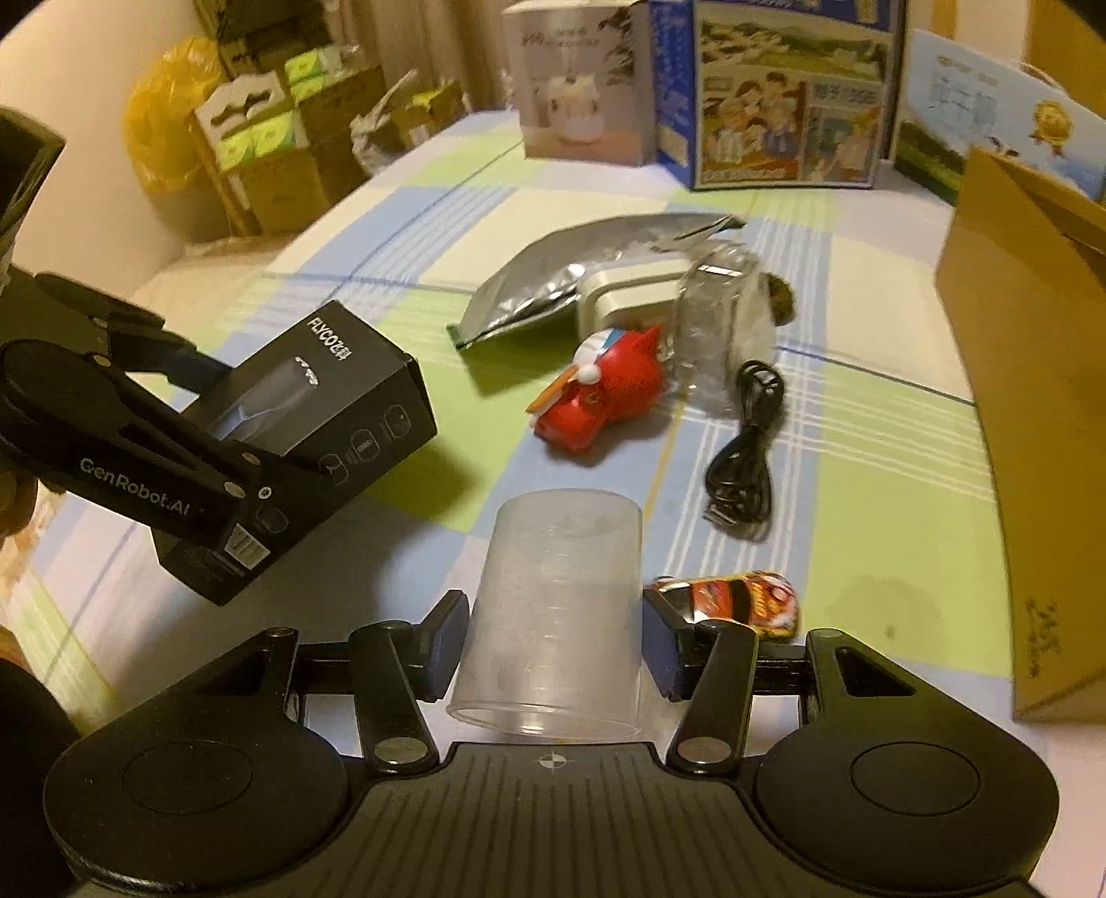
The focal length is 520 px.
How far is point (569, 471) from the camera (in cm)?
24.7
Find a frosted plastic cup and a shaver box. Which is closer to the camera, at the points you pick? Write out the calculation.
Frosted plastic cup: at (551, 659), depth ≈ 11.4 cm
Shaver box: at (332, 397), depth ≈ 18.2 cm
Depths: 11.4 < 18.2
Closer to the camera: frosted plastic cup
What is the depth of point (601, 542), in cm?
13.6
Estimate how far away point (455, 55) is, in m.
1.237
